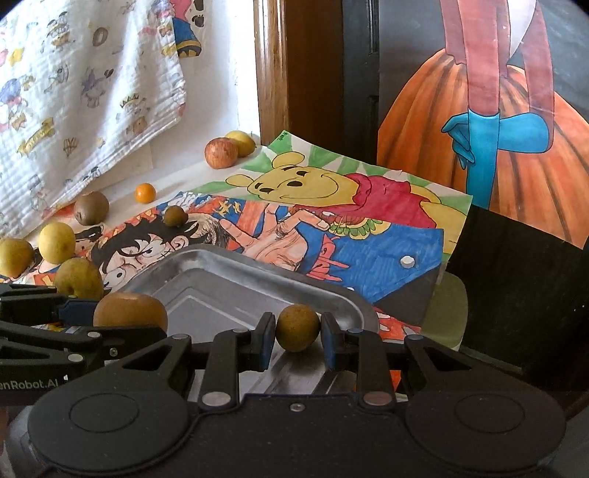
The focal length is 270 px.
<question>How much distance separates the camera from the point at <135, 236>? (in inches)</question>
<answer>11.7 inches</answer>
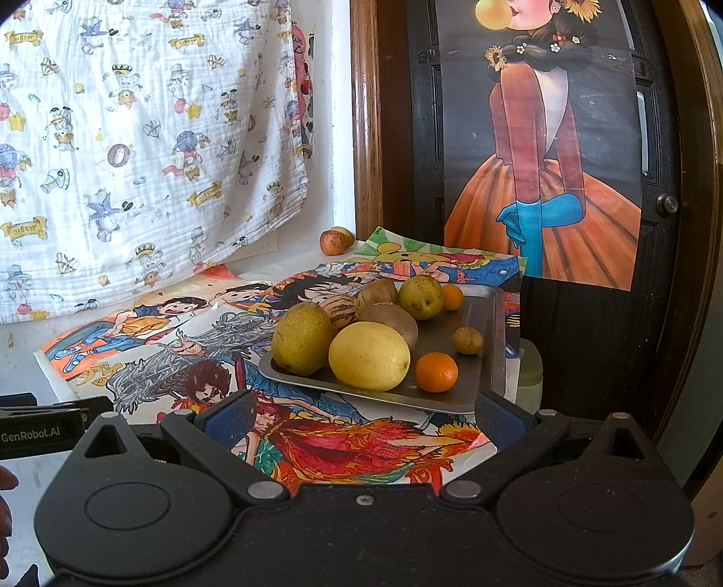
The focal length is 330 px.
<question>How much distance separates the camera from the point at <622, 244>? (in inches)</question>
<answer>28.7 inches</answer>
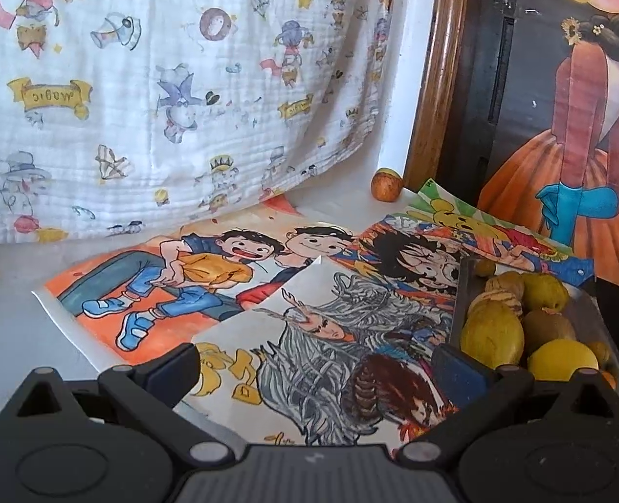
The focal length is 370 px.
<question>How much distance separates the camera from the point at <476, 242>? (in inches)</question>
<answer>20.9 inches</answer>
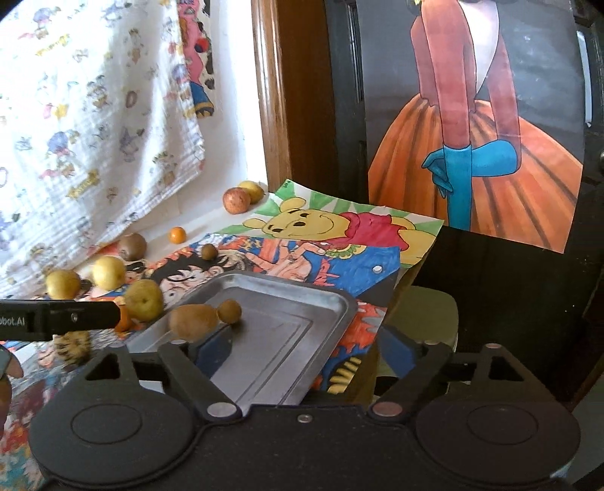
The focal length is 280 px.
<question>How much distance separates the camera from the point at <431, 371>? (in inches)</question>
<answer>2.7 inches</answer>
